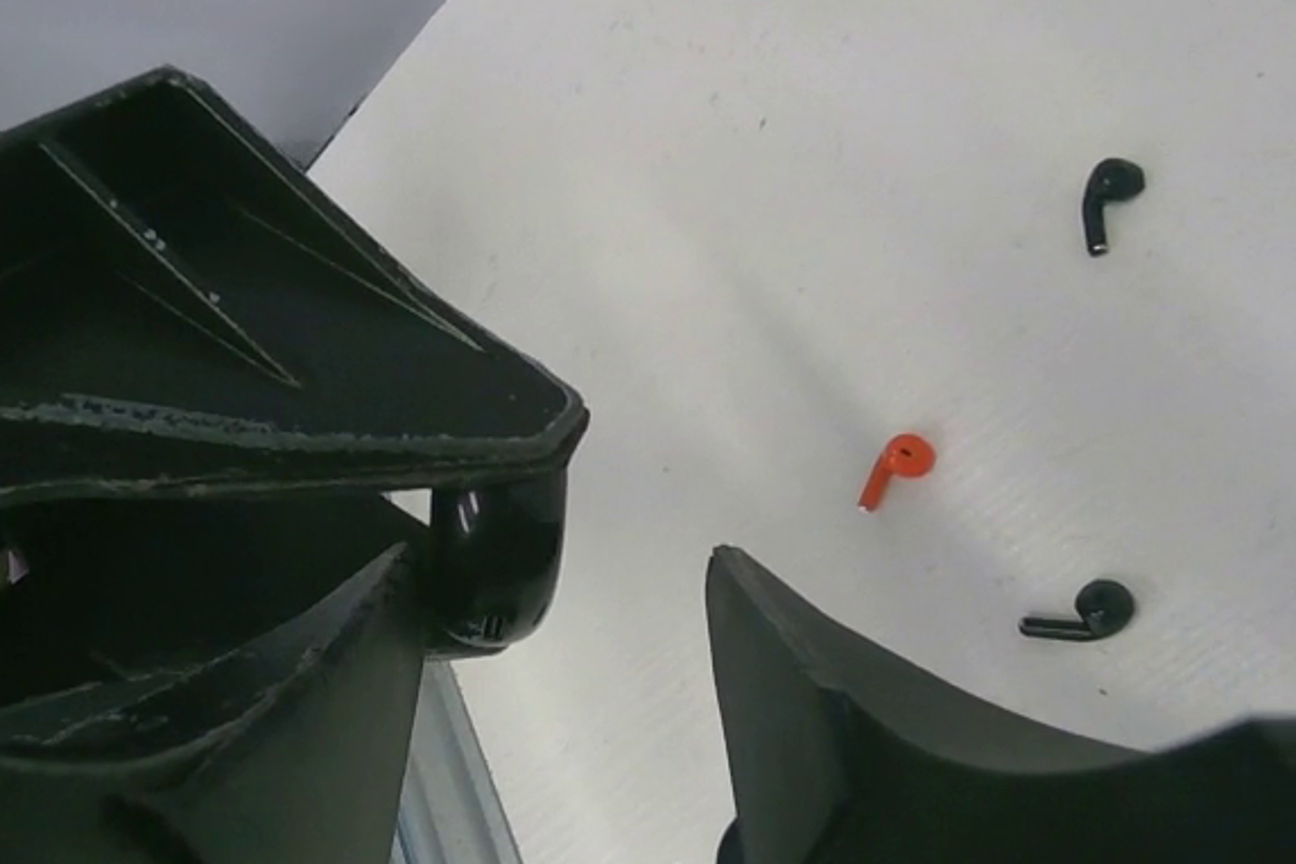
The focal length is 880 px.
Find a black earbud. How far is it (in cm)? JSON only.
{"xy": [1118, 179], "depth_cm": 29.1}
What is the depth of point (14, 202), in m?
0.116
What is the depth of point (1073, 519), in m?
0.280
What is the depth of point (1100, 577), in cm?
27.1
